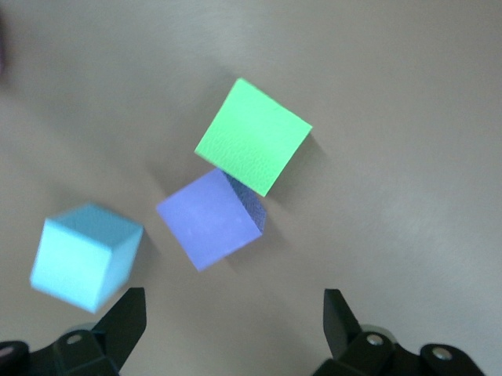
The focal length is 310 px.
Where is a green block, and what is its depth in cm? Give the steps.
Position in the image: (253, 136)
Endpoints: (228, 173), (275, 102)
Size in pixels = sqrt((275 - 228)**2 + (173 - 102)**2) = 85 px
True size ~ 6.0 cm
Depth = focal length * true size / size in pixels = 310 * 6.0 / 85 = 21.9 cm
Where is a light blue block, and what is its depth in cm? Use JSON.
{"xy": [88, 247], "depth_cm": 24.2}
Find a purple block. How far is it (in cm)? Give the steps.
Position in the image: (215, 215)
Endpoints: (193, 181), (235, 249)
Size in pixels = sqrt((235 - 193)**2 + (249 - 181)**2) = 80 px
True size ~ 6.1 cm
Depth = focal length * true size / size in pixels = 310 * 6.1 / 80 = 23.6 cm
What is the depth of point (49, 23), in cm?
26.8
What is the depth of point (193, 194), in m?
0.226
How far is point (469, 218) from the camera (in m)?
0.269
